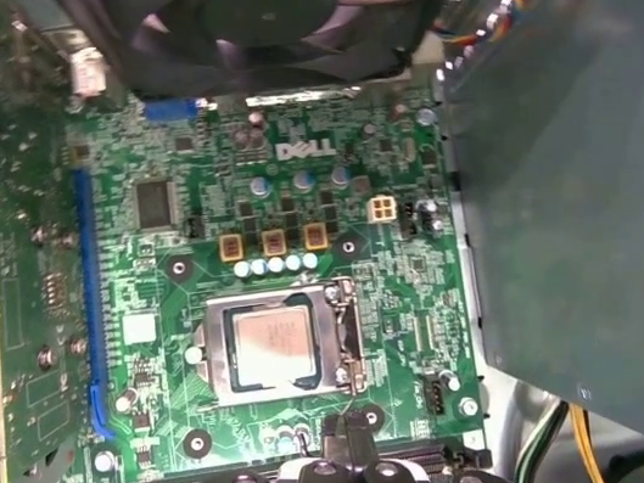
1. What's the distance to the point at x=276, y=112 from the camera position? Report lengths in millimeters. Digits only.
218
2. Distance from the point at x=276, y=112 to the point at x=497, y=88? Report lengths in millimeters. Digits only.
94
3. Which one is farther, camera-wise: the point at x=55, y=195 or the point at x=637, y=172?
point at x=55, y=195
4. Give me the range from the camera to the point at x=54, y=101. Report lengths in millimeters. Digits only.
185
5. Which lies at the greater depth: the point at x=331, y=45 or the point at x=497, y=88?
point at x=497, y=88
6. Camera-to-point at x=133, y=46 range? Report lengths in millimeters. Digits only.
138
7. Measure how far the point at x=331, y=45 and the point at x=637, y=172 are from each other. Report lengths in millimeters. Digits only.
97
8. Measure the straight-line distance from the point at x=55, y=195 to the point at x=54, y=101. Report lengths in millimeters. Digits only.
39
